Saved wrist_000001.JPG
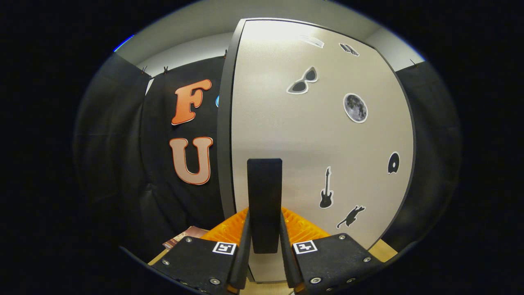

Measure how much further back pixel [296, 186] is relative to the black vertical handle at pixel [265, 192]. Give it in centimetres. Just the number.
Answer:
3.7
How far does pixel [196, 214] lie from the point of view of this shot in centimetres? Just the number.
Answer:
73.5
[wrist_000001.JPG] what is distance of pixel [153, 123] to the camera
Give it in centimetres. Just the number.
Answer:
65.8
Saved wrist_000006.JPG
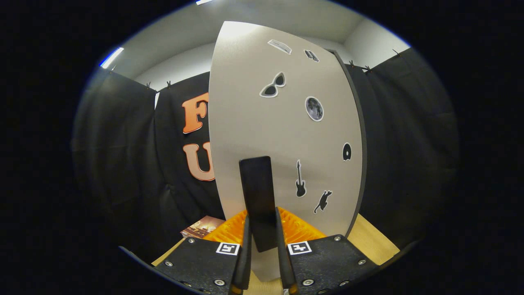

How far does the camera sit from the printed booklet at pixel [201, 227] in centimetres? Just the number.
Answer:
55.2
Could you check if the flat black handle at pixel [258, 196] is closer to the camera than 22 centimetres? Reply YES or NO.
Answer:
YES
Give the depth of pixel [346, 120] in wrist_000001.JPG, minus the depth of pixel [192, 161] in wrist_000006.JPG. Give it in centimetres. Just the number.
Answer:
-70.6
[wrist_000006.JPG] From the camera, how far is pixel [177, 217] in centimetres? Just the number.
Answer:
78.0
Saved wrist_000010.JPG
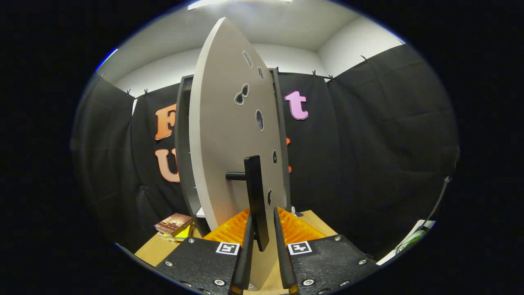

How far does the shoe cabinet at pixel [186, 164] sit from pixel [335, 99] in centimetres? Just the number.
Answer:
122.7
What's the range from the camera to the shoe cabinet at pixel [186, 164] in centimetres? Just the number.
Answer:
43.7
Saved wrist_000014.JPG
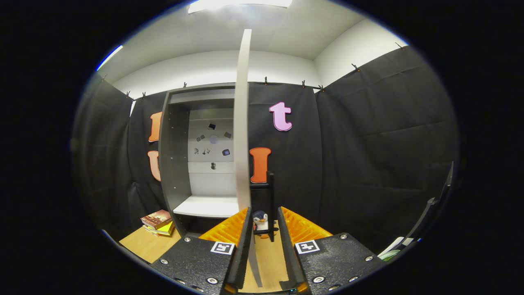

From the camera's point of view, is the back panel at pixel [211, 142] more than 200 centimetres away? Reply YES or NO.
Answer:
NO
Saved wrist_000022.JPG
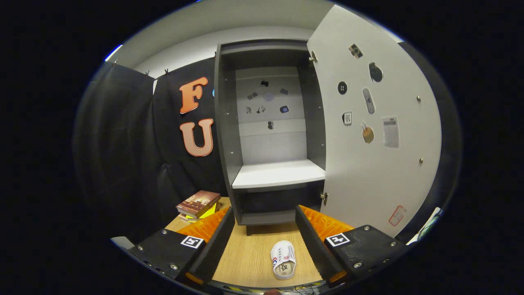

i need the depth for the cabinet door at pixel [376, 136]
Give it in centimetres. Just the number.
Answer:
18.6
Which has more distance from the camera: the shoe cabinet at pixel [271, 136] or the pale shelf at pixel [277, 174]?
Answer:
shoe cabinet
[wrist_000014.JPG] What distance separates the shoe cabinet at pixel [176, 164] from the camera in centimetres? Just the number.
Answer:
57.0
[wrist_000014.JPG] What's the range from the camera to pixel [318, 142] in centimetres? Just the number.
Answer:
104.9
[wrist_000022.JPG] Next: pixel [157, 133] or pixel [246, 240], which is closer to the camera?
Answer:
pixel [246, 240]
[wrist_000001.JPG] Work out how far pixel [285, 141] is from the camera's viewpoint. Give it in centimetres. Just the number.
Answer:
14.7
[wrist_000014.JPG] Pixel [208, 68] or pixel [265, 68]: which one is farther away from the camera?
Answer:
pixel [265, 68]
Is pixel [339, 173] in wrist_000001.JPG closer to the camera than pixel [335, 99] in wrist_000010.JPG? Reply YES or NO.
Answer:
YES
